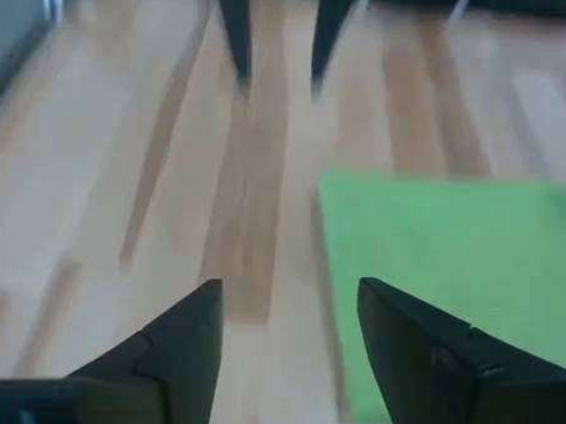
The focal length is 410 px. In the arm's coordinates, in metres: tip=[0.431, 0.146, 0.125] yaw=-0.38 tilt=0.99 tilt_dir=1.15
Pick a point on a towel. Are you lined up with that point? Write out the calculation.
Towel: at (464, 266)
Going straight down, the gripper lands at: (250, 404)
Offset right in the picture ≈ 0.149 m
Offset up in the picture ≈ 0.091 m
Picture right, in the arm's axes = (cos(yaw), sin(yaw)) = (cos(-0.38), sin(-0.38)) = (0.929, -0.371)
Picture up, in the arm's axes = (-sin(yaw), cos(yaw)) = (0.371, 0.929)
Move = offset right × picture right + offset up × picture up = 0.149 × (0.929, -0.371) + 0.091 × (0.371, 0.929) = (0.172, 0.029) m
Goal = tip + move = (0.431, 0.146) + (0.172, 0.029) = (0.603, 0.175) m
Length of the move = √(0.172² + 0.029²) = 0.174 m
Lined up (within 0.02 m)? 0.174 ≥ 0.02, so no
